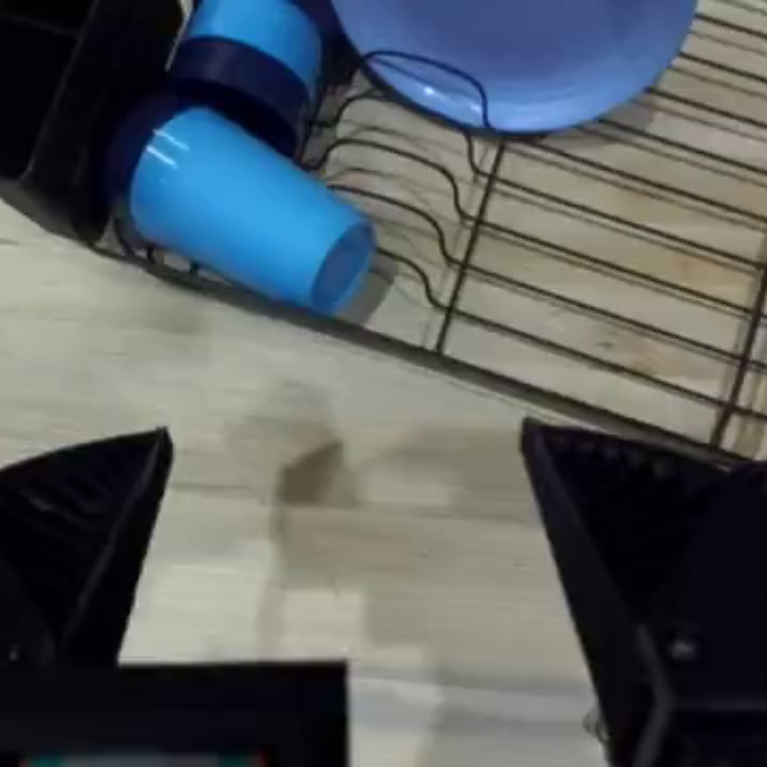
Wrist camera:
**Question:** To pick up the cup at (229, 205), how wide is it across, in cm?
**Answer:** 6.3 centimeters

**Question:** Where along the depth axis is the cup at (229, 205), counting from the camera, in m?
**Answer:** 0.358 meters

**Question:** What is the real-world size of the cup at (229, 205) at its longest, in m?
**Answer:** 0.134 meters

